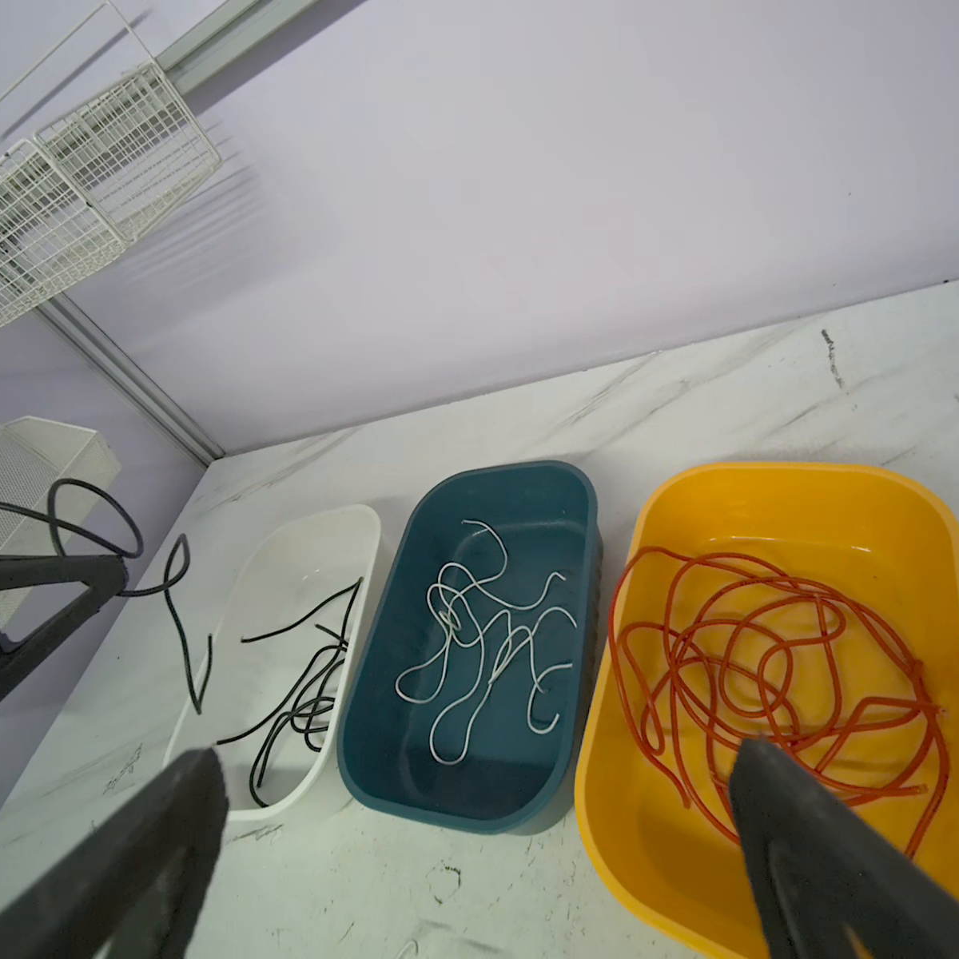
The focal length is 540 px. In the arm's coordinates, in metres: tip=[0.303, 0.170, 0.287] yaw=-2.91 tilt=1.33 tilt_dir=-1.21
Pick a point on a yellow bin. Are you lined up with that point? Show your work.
Yellow bin: pixel (850, 527)
Spot straight below the gripper: below the image
Gap right in the image ~ 0.146 m
Gap up in the image ~ 0.185 m
Image right, in the arm's axes = (cos(yaw), sin(yaw)) = (cos(-2.91), sin(-2.91)) = (-0.973, -0.230)
Image up, in the arm's axes = (-sin(yaw), cos(yaw)) = (0.230, -0.973)
Move = gap right * image right + gap up * image up = 0.146 * (-0.973, -0.230) + 0.185 * (0.230, -0.973) = (-0.100, -0.214) m
New position = tip + move = (0.303, 0.170) + (-0.100, -0.214) = (0.203, -0.044) m
Length of the move = sqrt((-0.100)**2 + (-0.214)**2) = 0.236 m
Lined up (within 0.02 m)? 0.236 >= 0.02, so no
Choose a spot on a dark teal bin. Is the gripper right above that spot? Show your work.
Dark teal bin: pixel (536, 501)
Spot straight below the gripper: below the image
Gap right in the image ~ -0.049 m
Gap up in the image ~ 0.282 m
Image right, in the arm's axes = (cos(yaw), sin(yaw)) = (cos(-2.91), sin(-2.91)) = (-0.973, -0.230)
Image up, in the arm's axes = (-sin(yaw), cos(yaw)) = (0.230, -0.973)
Move = gap right * image right + gap up * image up = -0.049 * (-0.973, -0.230) + 0.282 * (0.230, -0.973) = (0.113, -0.263) m
New position = tip + move = (0.303, 0.170) + (0.113, -0.263) = (0.416, -0.093) m
Length of the move = sqrt(0.113**2 + (-0.263)**2) = 0.286 m
Lined up (within 0.02 m)? 0.286 >= 0.02, so no
